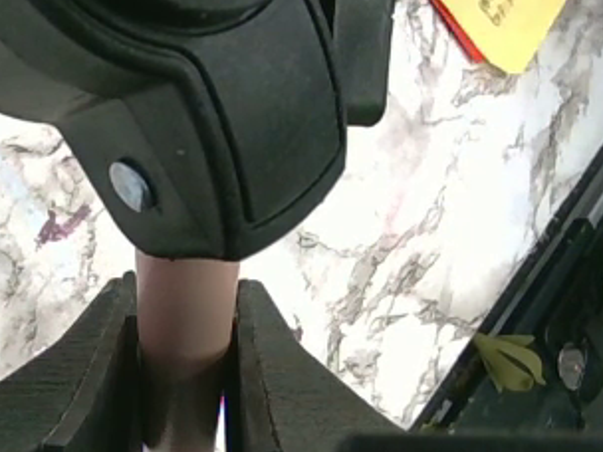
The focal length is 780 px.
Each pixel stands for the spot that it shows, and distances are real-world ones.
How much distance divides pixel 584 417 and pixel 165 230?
522 mm

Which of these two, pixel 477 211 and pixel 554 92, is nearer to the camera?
pixel 477 211

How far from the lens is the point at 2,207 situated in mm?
289

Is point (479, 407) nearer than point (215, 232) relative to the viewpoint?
No

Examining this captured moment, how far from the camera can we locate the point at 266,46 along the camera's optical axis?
0.222ft

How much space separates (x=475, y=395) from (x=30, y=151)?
0.30m

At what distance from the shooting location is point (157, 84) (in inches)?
2.50

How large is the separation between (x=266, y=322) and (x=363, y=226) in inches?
12.00

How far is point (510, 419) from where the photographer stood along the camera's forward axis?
492mm

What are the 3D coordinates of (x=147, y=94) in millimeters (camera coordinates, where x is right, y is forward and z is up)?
(-13, 64, 11)

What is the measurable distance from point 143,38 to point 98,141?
1.5 cm

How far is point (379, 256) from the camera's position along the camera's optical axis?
42.6cm

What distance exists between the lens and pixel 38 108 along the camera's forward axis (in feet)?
0.24

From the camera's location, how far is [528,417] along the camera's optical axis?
50.2 cm

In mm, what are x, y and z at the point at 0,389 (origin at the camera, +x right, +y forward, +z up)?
(-35, 89, -19)

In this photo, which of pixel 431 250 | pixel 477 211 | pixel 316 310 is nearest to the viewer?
pixel 316 310

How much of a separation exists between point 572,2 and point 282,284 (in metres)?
0.34

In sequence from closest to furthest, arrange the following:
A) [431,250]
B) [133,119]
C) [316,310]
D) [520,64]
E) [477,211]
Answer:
[133,119] → [316,310] → [431,250] → [477,211] → [520,64]

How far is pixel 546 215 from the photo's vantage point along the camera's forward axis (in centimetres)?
53.8

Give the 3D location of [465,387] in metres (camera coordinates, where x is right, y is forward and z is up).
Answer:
(0.095, 0.472, -0.095)

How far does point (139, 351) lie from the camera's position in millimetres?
115

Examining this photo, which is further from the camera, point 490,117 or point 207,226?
point 490,117
